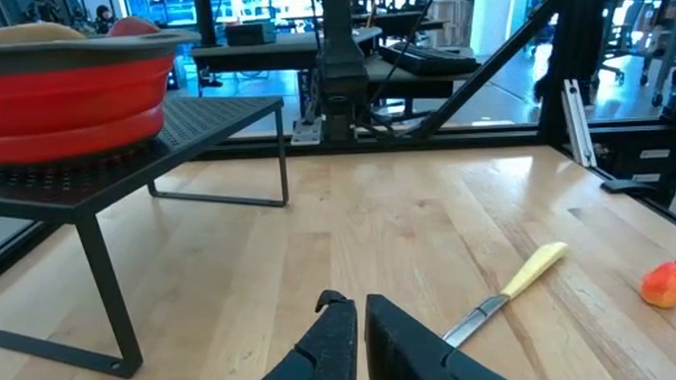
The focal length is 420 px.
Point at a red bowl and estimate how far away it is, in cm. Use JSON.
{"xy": [72, 109], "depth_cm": 26.2}
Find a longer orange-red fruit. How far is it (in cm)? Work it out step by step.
Pixel: (662, 283)
Opposite edges: (662, 264), (662, 307)
Size in pixels = 307 - 264 = 43 px
True size ≈ 3.4 cm
Depth = focal length · true size / size in pixels = 420 · 3.4 / 43 = 33.2 cm
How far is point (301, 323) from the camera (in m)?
0.346
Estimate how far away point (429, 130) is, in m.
0.736
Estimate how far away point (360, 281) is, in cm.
39.5
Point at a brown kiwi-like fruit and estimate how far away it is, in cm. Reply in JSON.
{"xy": [43, 31], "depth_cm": 28.2}
